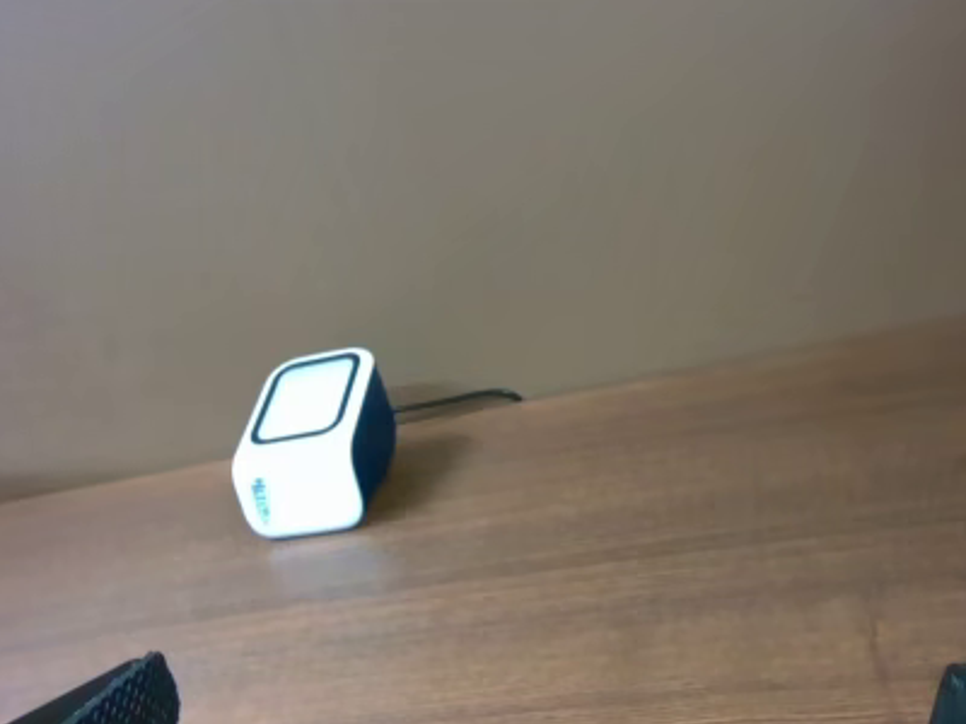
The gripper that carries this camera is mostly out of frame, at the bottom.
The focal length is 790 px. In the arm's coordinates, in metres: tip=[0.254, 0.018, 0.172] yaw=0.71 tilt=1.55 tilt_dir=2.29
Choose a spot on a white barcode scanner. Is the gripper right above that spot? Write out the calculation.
White barcode scanner: pixel (315, 447)
Where the gripper would land: below the image
Offset right in the image ≈ -0.197 m
Offset up in the image ≈ 0.380 m
Image right, in the arm's axes = (cos(yaw), sin(yaw)) = (cos(0.71), sin(0.71)) = (0.758, 0.652)
Image up, in the arm's axes = (-sin(yaw), cos(yaw)) = (-0.652, 0.758)
Move = offset right × image right + offset up × image up = -0.197 × (0.758, 0.652) + 0.380 × (-0.652, 0.758) = (-0.397, 0.160) m
Goal = tip + move = (0.254, 0.018) + (-0.397, 0.160) = (-0.143, 0.178) m
Length of the move = √((-0.397)² + 0.160²) = 0.428 m
Lined up (within 0.02 m)? 0.428 ≥ 0.02, so no
